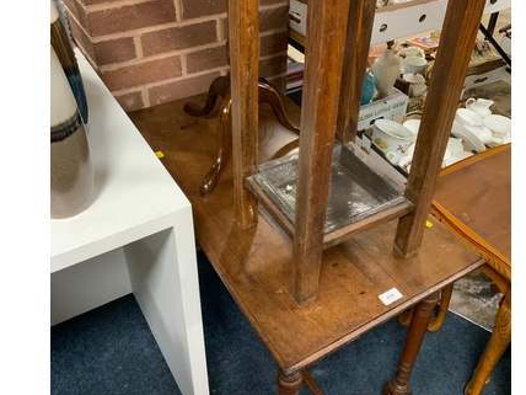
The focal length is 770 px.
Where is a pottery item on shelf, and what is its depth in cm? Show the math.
Location: (68, 149)
Opposite edges: (52, 47), (74, 215)
Apparent span = sqrt((74 - 52)**2 + (215 - 47)**2) = 169 px
Real span ~ 29.2 cm
Depth = focal length * real span / apparent span = 770 * 29.2 / 169 = 133.0 cm
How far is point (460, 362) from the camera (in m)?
2.121
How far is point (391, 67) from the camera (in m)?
2.462
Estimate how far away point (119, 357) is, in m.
2.109
